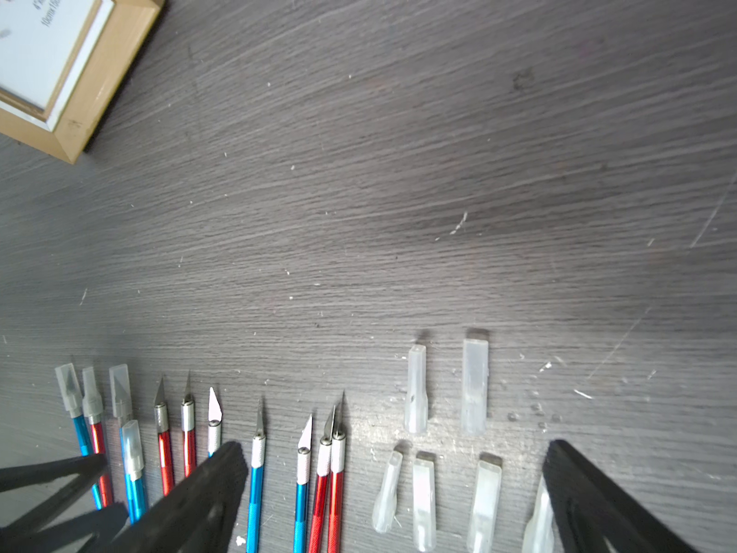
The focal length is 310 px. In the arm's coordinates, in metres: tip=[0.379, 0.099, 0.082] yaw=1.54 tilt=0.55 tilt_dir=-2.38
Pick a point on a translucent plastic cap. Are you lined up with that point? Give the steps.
Translucent plastic cap: pixel (476, 348)
Where the gripper would land: (458, 373)
Error right in the image: about 0.010 m
Error up in the image: about 0.014 m
Image right, in the arm's axes = (cos(yaw), sin(yaw)) = (cos(1.54), sin(1.54)) = (0.031, 1.000)
Image up, in the arm's axes = (-sin(yaw), cos(yaw)) = (-1.000, 0.031)
Move = error right * image right + error up * image up = 0.010 * (0.031, 1.000) + 0.014 * (-1.000, 0.031) = (-0.014, 0.010) m
Target = tip + move = (0.379, 0.099) + (-0.014, 0.010) = (0.365, 0.109) m
Length of the move = sqrt((-0.014)^2 + 0.010^2) = 0.017 m
Lined up (within 0.02 m)? 0.017 < 0.02, so yes
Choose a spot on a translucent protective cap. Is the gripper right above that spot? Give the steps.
Translucent protective cap: pixel (418, 400)
Where the gripper would land: (458, 373)
Error right in the image: about -0.019 m
Error up in the image: about -0.014 m
Image right, in the arm's axes = (cos(yaw), sin(yaw)) = (cos(1.54), sin(1.54)) = (0.031, 1.000)
Image up, in the arm's axes = (-sin(yaw), cos(yaw)) = (-1.000, 0.031)
Move = error right * image right + error up * image up = -0.019 * (0.031, 1.000) + (-0.014) * (-1.000, 0.031) = (0.013, -0.019) m
Target = tip + move = (0.379, 0.099) + (0.013, -0.019) = (0.392, 0.080) m
Length of the move = sqrt(0.013^2 + (-0.019)^2) = 0.023 m
Lined up (within 0.02 m)? 0.023 >= 0.02, so no
